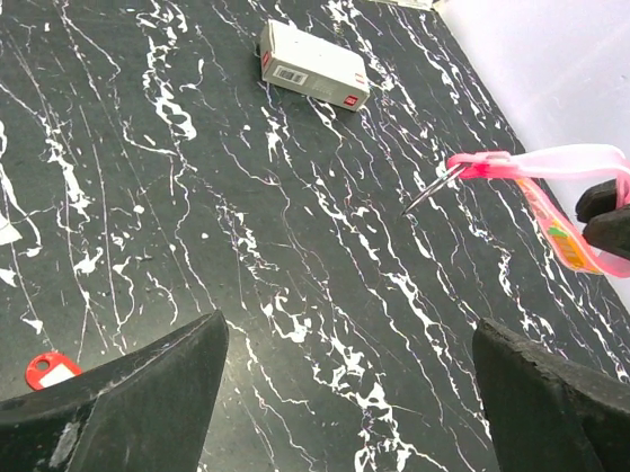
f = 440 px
In real life, the white box located at (312, 65) is about 0.120 meters long.
To fit around the white box located at (312, 65), the fingers should spread 0.059 meters.
The distance from the white box located at (312, 65) to the red key located at (51, 368) is 0.350 meters.
The white box located at (312, 65) lies at roughly 0.440 meters from the camera.
